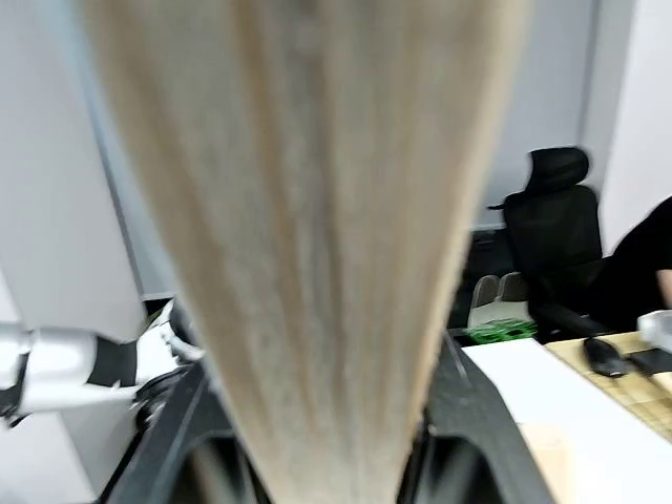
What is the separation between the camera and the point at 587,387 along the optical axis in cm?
53.2

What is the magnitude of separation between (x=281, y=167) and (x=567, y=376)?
69.4 centimetres

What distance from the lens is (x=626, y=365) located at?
0.557 metres

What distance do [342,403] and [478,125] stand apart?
0.152ft

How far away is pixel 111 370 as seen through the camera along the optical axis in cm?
31.6

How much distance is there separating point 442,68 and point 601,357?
2.428ft

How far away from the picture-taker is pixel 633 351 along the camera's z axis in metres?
0.610

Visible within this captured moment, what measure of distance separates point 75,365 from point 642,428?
0.709 meters

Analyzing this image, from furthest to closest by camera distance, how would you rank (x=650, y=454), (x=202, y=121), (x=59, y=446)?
1. (x=59, y=446)
2. (x=650, y=454)
3. (x=202, y=121)

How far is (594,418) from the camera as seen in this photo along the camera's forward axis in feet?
1.544

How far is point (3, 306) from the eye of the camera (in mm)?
707

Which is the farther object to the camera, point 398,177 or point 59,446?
point 59,446

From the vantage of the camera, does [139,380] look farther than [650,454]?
No

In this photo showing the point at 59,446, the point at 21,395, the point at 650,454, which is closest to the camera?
the point at 21,395

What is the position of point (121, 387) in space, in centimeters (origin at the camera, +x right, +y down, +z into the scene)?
(-21.3, 11.7, 31.6)

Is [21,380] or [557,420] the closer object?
[21,380]

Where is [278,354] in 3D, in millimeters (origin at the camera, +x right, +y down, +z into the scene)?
(-9, 13, 50)

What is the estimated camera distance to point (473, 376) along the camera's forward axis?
0.064 meters

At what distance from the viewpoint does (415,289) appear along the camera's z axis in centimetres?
4.9

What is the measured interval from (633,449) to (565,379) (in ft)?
0.489

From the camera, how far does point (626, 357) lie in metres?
0.584

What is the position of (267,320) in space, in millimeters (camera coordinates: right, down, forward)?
(-10, 8, 48)

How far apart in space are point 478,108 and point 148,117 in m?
0.039
